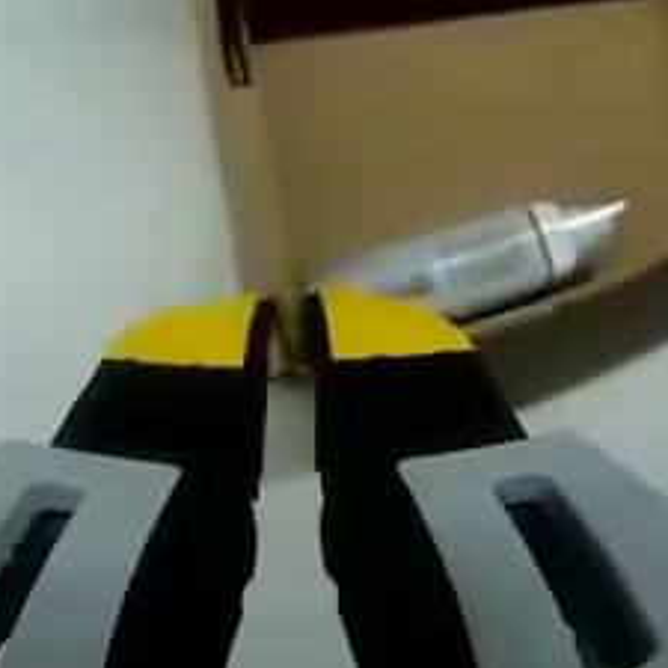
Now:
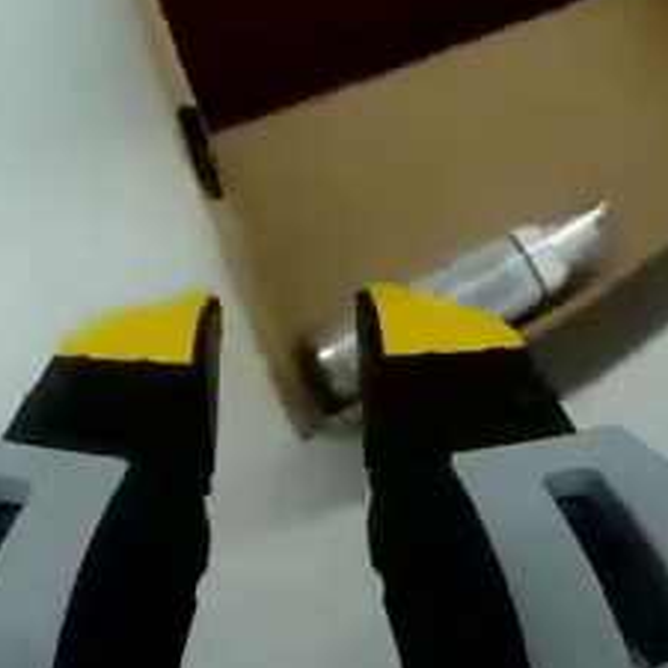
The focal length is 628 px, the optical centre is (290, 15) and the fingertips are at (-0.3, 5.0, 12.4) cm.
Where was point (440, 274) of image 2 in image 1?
[455, 231]
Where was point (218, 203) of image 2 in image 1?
[244, 93]
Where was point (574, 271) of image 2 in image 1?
[583, 261]
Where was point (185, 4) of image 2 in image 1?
out of view
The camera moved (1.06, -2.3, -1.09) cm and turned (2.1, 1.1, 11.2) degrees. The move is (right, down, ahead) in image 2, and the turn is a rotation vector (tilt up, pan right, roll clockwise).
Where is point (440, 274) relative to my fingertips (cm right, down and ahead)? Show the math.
Same point in image 1: (455, 231)
Lens distortion: too large to triangulate
Depth ~ 19.3 cm
Right of the camera ~ 5.0 cm
Down from the camera ~ 8.7 cm
Offset = (right, down, depth) - fingertips = (5.0, 8.7, 19.3) - (-0.3, 5.0, 12.4) = (5.3, 3.7, 6.9) cm
Between the fingers? no
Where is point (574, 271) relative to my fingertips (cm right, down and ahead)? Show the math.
Same point in image 1: (583, 261)
Lens distortion: too large to triangulate
Depth ~ 20.0 cm
Right of the camera ~ 10.4 cm
Down from the camera ~ 9.4 cm
Offset = (right, down, depth) - fingertips = (10.4, 9.4, 20.0) - (-0.3, 5.0, 12.4) = (10.7, 4.4, 7.6) cm
Between the fingers? no
